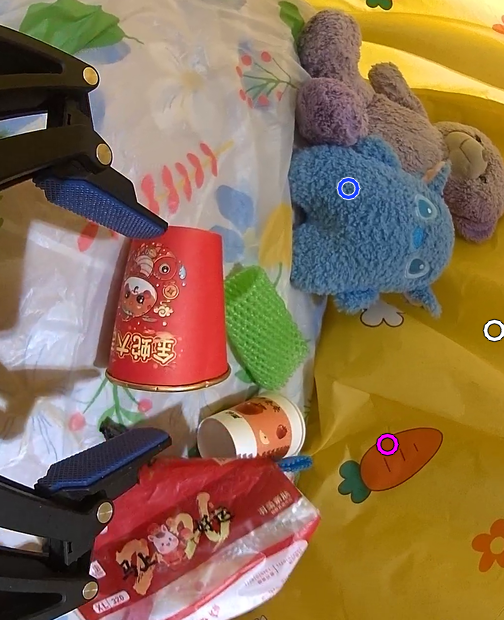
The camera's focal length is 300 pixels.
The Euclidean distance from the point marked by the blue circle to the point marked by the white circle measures 0.262m.
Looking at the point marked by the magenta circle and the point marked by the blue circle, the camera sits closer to the point marked by the blue circle.
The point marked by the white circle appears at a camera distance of 0.294m.
